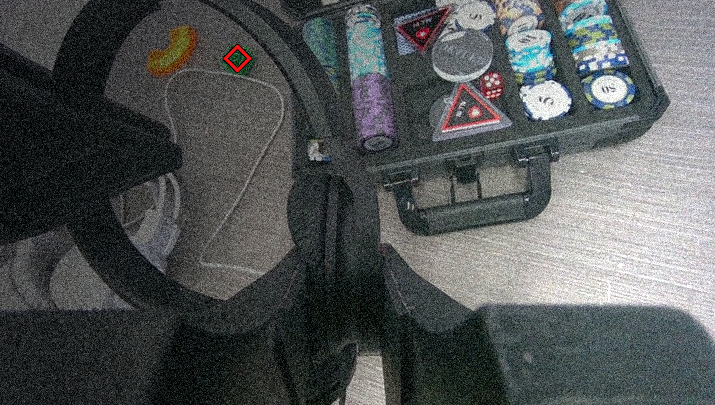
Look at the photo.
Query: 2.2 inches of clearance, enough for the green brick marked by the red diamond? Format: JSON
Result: {"estimate": true}
